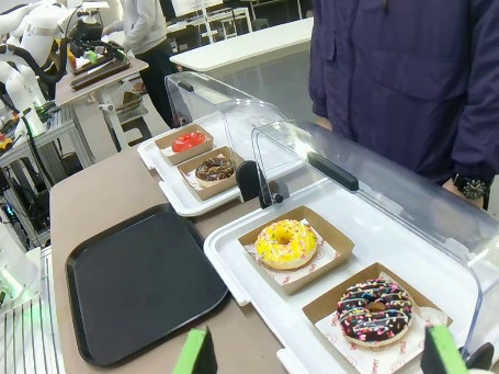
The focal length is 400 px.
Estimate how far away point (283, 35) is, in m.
2.02
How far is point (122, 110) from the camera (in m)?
2.60
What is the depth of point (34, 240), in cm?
200.5
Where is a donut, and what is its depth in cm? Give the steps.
Location: (374, 309)
Edge pixels: (340, 323), (411, 303)
Size in pixels = sqrt((411 - 340)^2 + (323 - 303)^2) = 74 px
Actual size: about 8.9 cm
Distance = focal length * actual size / size in pixels = 400 * 8.9 / 74 = 48.1 cm
